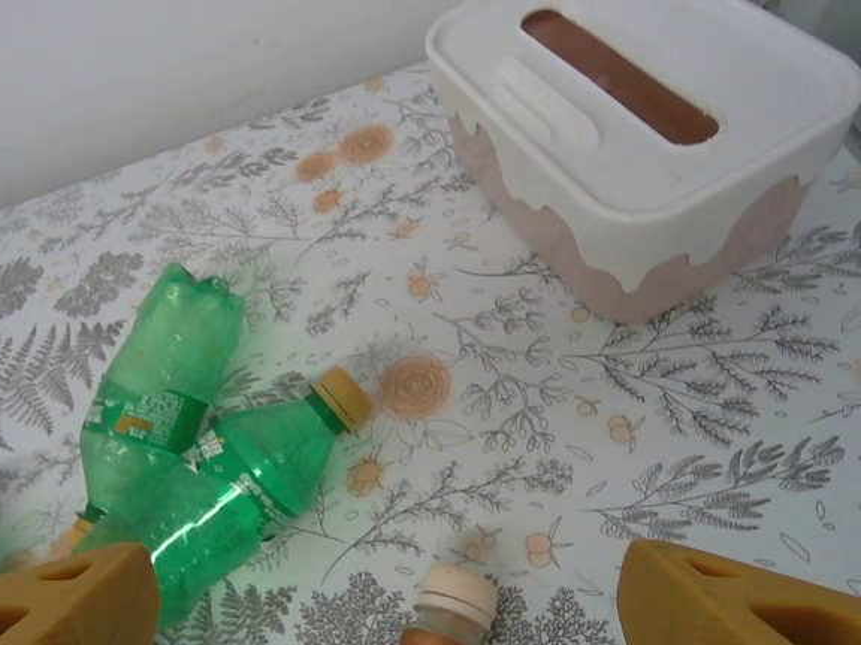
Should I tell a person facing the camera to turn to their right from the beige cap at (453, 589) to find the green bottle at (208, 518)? yes
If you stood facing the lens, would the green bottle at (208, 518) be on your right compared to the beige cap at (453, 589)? yes
